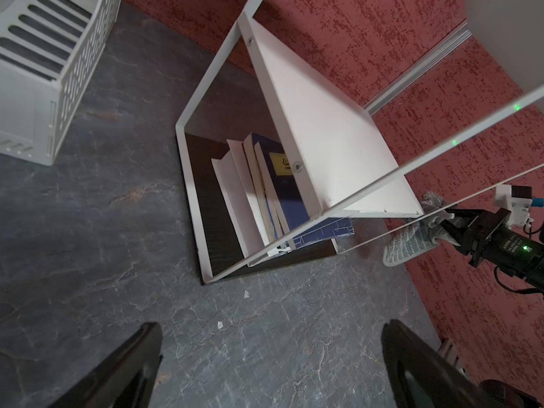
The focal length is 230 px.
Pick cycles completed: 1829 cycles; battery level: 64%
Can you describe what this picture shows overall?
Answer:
A tilted view shows a small white-framed shelf holding a few books, standing on a dark grey floor near a reddish wall. Part of a white slotted container is at the upper left, and a black robotic arm with a clear gripper reaches in from the right. Two dark gripper fingers show at the bottom edge.
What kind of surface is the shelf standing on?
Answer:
A dark grey, marble-patterned floor
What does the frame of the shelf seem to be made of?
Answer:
White-painted metal, by the look of it
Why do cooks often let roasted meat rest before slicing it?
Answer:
Resting helps the meat hold on to its juices when it is cut.
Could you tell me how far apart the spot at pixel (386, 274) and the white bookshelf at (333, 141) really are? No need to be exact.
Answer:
48 cm
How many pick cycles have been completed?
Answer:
1829 cycles
